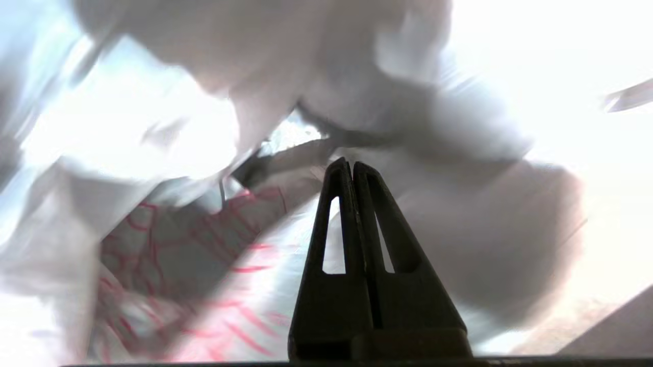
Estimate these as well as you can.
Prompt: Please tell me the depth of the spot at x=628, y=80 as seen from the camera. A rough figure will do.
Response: Roughly 0.34 metres.

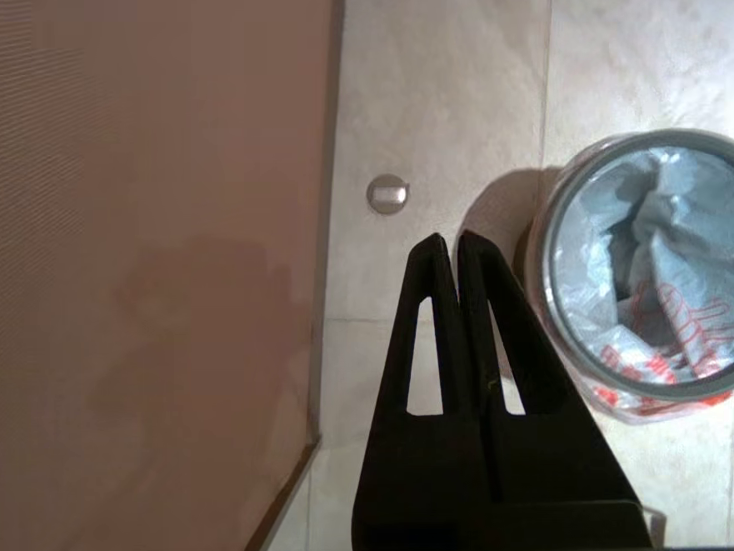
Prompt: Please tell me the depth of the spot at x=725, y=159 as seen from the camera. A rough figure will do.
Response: Roughly 0.49 metres.

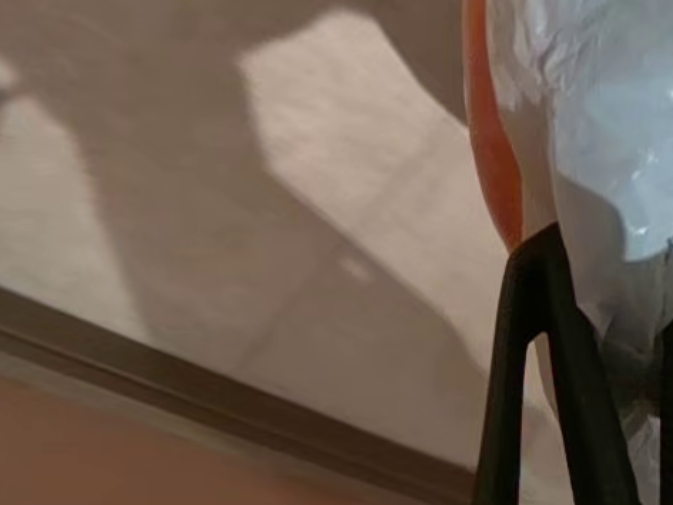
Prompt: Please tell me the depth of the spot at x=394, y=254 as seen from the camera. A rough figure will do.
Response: Roughly 0.47 metres.

